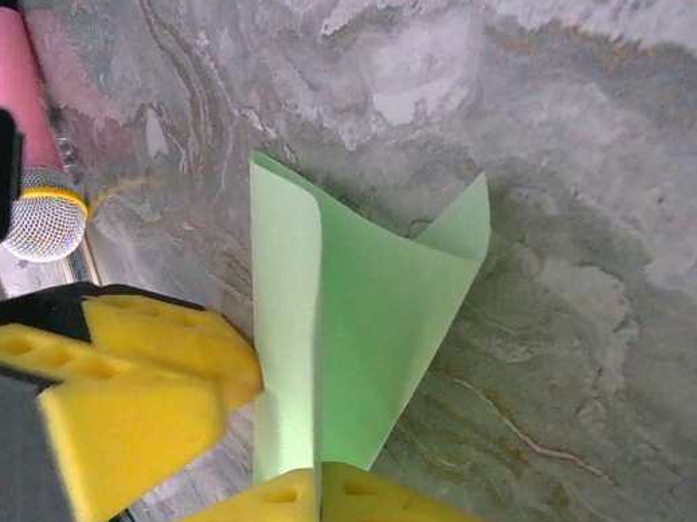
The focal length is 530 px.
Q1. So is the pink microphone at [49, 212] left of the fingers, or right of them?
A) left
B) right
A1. A

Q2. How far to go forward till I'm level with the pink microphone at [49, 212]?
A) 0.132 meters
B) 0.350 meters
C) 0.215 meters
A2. C

